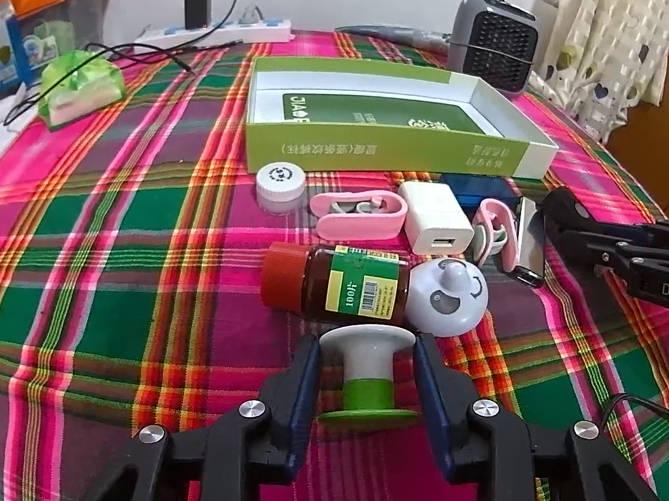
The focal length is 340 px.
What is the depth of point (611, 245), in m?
0.162
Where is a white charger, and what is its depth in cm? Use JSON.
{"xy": [435, 224], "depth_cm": 16.7}
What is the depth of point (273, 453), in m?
0.067
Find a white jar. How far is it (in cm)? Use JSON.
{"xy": [280, 185], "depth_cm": 17.0}
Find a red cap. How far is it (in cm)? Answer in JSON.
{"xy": [283, 278], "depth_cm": 12.4}
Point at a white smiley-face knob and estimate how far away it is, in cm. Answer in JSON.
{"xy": [449, 298], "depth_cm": 13.7}
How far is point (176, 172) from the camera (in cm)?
19.1
